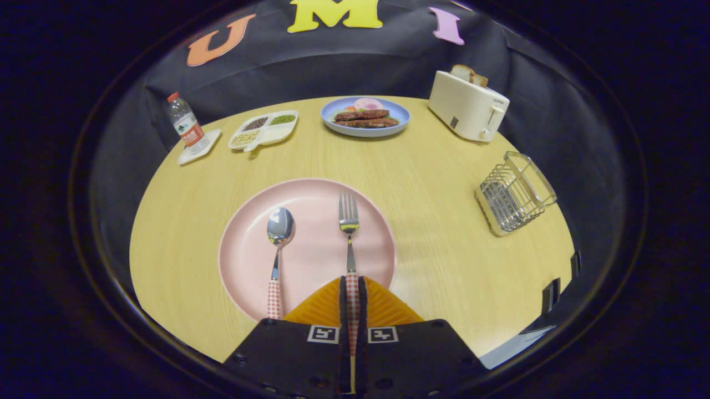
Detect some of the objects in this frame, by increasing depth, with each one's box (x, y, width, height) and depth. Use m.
pink plate: [217, 178, 180, 142]; 0.185 m
spoon with checkered handle: [267, 207, 28, 112]; 0.190 m
white toaster: [428, 71, 82, 71]; 0.278 m
white divided dish: [227, 110, 71, 42]; 0.307 m
grilled meat: [335, 117, 63, 12]; 0.308 m
grilled meat: [334, 109, 55, 12]; 0.321 m
blue plate: [321, 96, 89, 41]; 0.384 m

